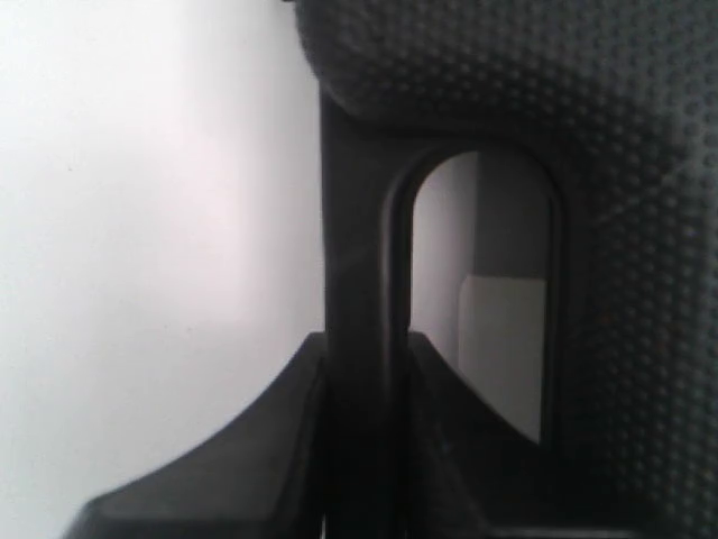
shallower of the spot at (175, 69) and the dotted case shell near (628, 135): The dotted case shell near (628, 135).
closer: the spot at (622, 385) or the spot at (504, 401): The spot at (622, 385).
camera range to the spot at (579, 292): 3.1 inches.
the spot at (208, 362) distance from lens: 5.4 inches.
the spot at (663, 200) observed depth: 2.7 inches.
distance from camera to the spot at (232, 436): 2.9 inches.
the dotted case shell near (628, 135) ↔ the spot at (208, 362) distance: 4.2 inches.
